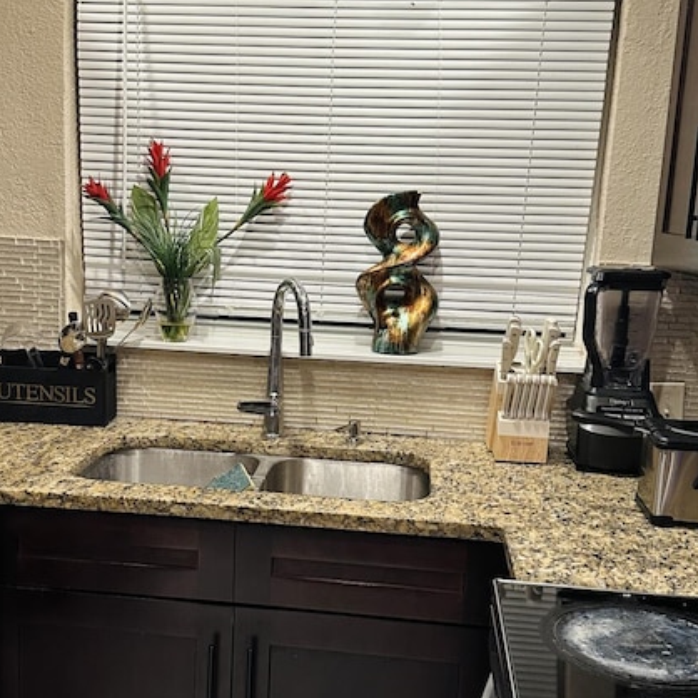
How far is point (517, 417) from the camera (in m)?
2.467
